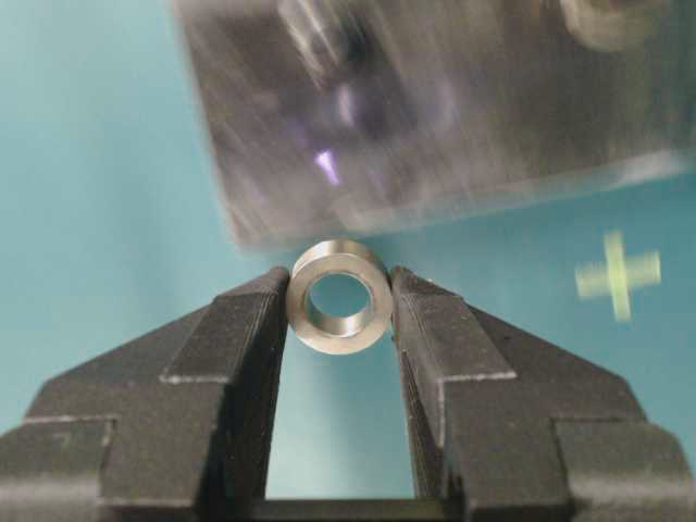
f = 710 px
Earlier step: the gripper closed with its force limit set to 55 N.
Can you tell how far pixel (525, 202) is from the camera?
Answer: 23 centimetres
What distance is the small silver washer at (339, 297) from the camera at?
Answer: 25 centimetres
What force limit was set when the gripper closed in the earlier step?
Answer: 55 N
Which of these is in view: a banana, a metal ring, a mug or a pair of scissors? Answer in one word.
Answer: Ring
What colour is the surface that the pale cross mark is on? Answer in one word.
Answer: Teal
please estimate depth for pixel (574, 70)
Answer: 20 centimetres
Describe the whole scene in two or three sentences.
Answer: Two dark gripper fingers hold a shiny metal ring between their tips above a blue-green surface. Behind it is a blurry, greyish, reflective flat object with some shiny things on it. A pale yellow-green cross mark is on the surface at the right.
